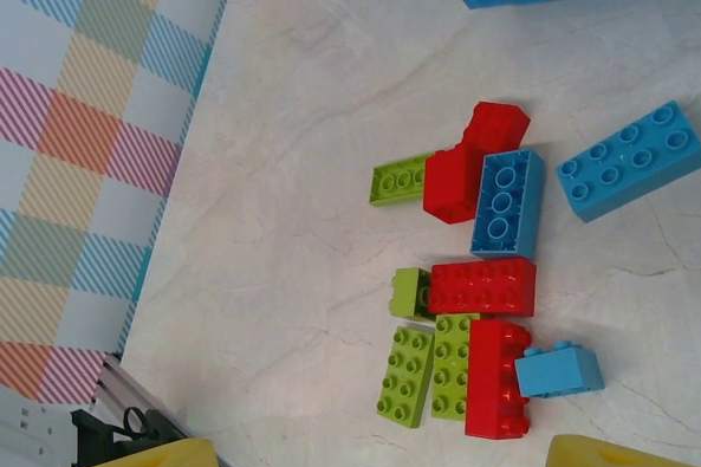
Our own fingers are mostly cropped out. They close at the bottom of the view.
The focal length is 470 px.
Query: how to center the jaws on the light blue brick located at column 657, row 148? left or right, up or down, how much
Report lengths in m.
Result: right by 0.139 m / up by 0.033 m
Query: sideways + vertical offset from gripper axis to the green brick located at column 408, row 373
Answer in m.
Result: right by 0.022 m / down by 0.118 m
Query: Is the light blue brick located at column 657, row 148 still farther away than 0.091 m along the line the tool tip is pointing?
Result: yes
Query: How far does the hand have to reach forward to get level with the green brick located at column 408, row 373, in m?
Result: 0.187 m
